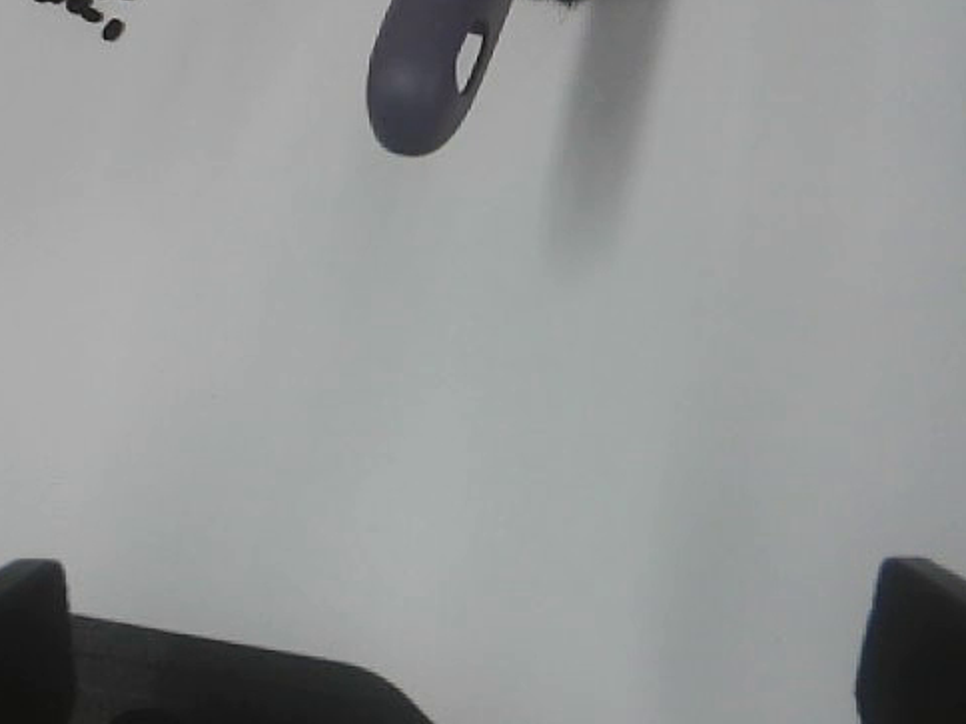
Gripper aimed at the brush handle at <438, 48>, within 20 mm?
No.

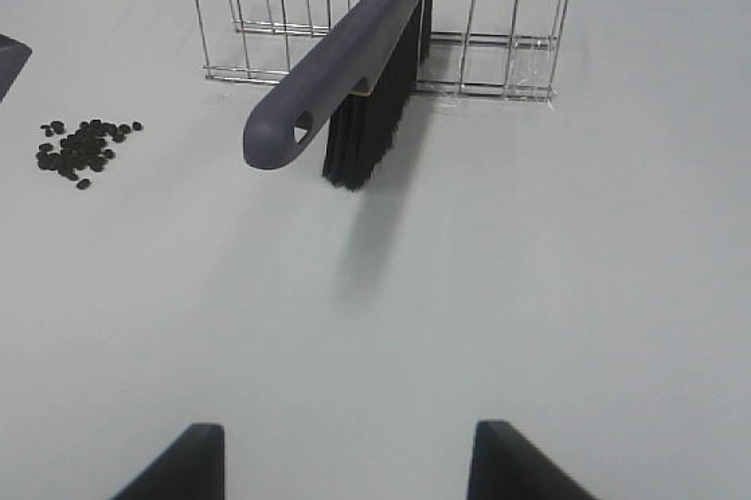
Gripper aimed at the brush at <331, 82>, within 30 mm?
No.

